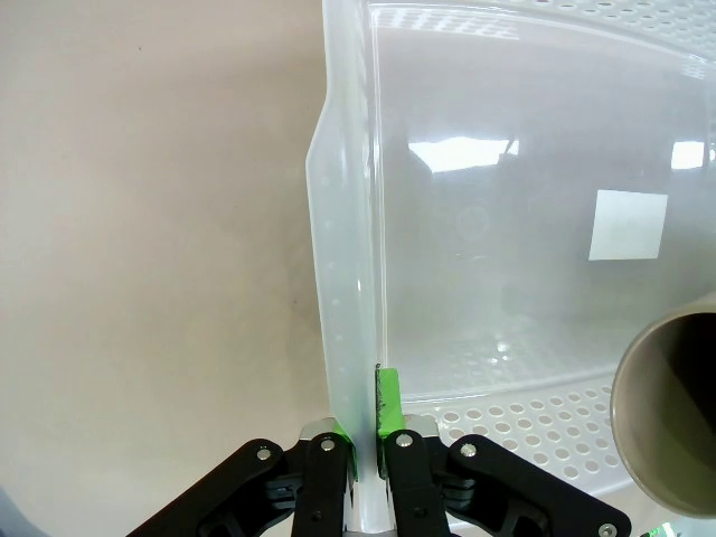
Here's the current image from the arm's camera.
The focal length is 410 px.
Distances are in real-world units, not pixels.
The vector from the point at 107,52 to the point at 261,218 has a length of 5 inches.
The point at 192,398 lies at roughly 8 inches from the camera.
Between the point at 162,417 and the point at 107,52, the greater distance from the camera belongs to the point at 162,417.
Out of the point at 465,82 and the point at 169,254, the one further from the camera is the point at 169,254.
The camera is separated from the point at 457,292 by 7 inches.
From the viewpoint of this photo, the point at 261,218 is 7 inches away.
